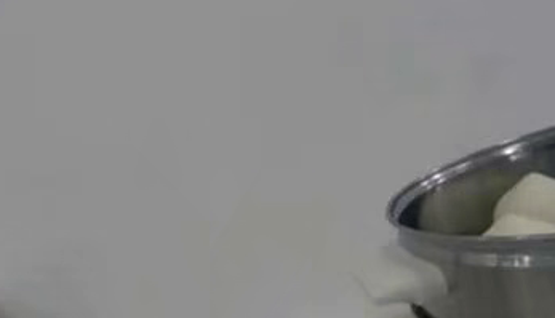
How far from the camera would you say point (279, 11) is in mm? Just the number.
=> 659
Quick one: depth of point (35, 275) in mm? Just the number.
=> 659
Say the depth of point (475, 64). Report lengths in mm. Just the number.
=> 681
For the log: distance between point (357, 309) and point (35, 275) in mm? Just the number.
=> 432
